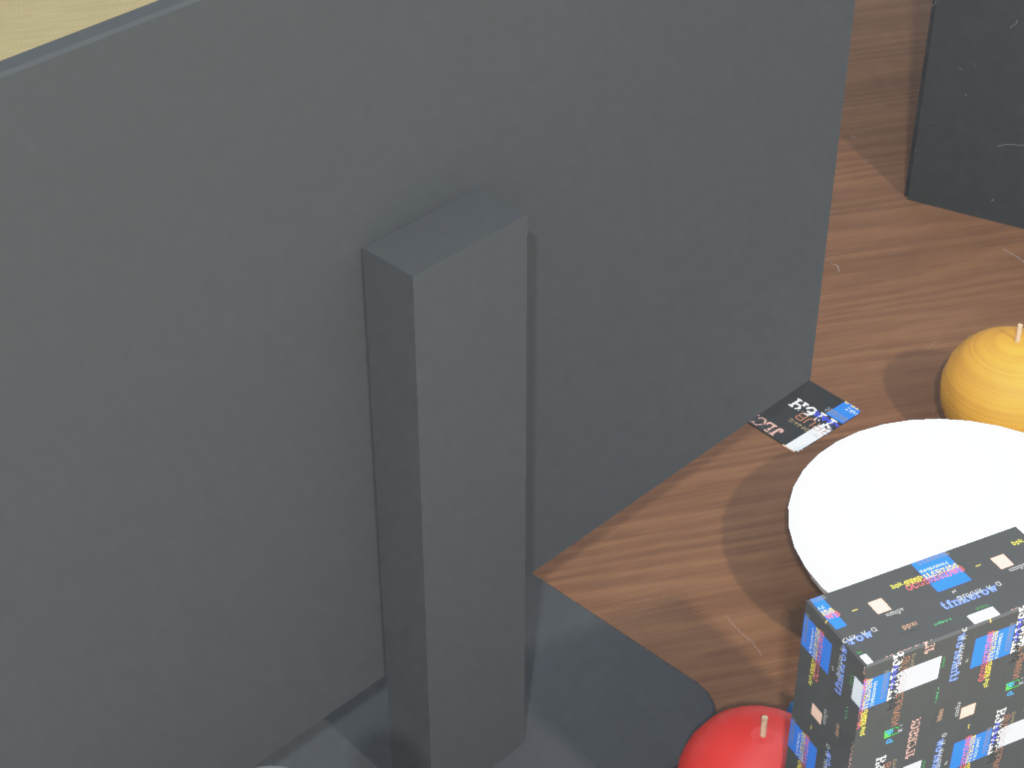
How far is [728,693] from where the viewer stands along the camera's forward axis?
2.819ft

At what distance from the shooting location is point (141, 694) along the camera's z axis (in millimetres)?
661

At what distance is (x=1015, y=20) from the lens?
1107 millimetres

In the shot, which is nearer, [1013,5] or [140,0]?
[1013,5]

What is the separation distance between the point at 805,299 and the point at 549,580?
18.4 cm

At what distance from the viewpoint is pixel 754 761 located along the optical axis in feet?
2.452

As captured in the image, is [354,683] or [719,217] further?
[719,217]

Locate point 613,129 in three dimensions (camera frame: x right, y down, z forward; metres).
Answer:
(0.039, -0.098, 0.721)

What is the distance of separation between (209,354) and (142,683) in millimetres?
127

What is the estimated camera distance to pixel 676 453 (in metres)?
0.865

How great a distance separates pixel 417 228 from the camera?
2.142 feet

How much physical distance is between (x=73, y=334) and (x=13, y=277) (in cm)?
3.2

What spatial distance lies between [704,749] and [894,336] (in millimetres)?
396

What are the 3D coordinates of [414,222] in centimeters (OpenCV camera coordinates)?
(-3.4, -5.6, 65.6)

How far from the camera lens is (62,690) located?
63.0 cm

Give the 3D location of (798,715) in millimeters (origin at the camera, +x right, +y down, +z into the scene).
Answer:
(104, 120, 683)

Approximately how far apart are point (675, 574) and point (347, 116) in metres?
0.384

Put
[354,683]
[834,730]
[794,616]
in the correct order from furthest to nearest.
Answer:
[794,616] > [354,683] > [834,730]

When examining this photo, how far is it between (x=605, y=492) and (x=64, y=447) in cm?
31.0

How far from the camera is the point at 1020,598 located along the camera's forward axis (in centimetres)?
65.3

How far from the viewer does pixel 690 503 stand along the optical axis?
0.966 m

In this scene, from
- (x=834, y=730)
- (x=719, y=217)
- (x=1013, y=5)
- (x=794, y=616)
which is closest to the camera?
(x=834, y=730)

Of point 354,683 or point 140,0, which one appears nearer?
point 354,683
